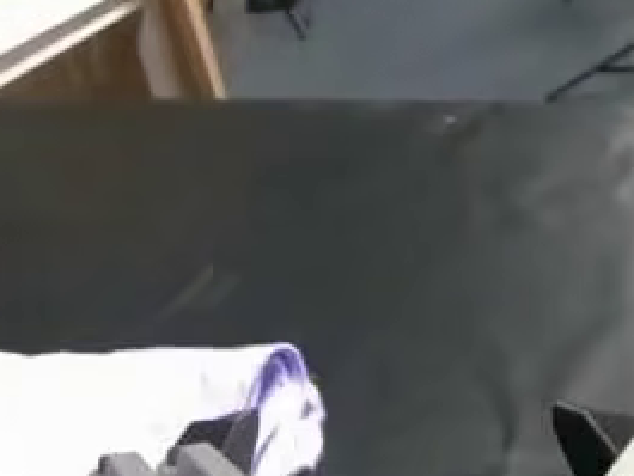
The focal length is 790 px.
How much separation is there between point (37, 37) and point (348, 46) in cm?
222.9

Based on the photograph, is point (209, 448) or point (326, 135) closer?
point (209, 448)

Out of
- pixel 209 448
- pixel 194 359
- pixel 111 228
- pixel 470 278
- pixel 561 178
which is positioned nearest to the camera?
pixel 209 448

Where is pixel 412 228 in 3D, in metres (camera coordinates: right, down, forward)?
(0.056, -0.005, 0.455)

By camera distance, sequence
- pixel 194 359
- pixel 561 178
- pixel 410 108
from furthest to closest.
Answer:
pixel 410 108 → pixel 561 178 → pixel 194 359

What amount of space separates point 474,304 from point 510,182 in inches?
4.69

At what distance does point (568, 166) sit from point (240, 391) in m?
0.271

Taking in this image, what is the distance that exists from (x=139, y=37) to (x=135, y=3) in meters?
0.071

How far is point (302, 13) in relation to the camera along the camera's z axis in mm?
3680

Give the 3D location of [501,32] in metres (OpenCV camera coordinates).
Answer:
(0.719, -0.798, 3.016)

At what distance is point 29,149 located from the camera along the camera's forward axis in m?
0.661

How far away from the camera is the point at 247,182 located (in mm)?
540

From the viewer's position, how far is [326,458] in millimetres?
323

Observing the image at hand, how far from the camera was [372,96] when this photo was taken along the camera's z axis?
273.1 cm

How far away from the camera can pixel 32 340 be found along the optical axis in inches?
17.08

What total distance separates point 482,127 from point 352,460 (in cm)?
29.8

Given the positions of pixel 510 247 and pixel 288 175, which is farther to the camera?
pixel 288 175

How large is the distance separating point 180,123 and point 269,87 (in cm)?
236.4

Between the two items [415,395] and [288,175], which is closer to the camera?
[415,395]

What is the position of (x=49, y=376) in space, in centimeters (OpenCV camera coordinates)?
(-11.0, 5.7, 33.3)

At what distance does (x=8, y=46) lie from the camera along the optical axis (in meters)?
1.042

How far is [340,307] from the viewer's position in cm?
40.5

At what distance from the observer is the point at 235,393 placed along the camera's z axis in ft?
1.016
